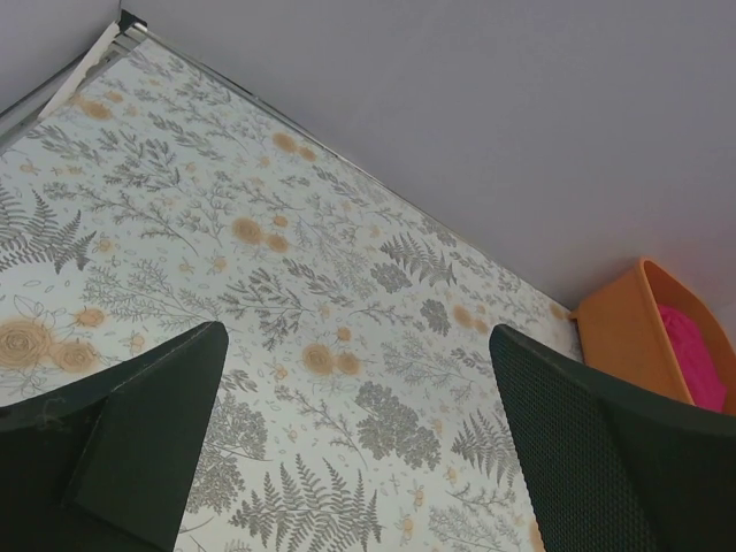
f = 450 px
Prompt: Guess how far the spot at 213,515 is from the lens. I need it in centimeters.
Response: Roughly 37.6 centimeters

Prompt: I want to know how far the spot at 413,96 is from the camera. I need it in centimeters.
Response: Roughly 69.8 centimeters

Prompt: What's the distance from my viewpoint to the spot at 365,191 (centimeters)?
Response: Roughly 74.4 centimeters

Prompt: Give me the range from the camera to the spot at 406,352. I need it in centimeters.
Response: Roughly 60.2 centimeters

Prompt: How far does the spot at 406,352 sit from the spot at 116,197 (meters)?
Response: Roughly 0.392 meters

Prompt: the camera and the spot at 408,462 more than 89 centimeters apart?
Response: No

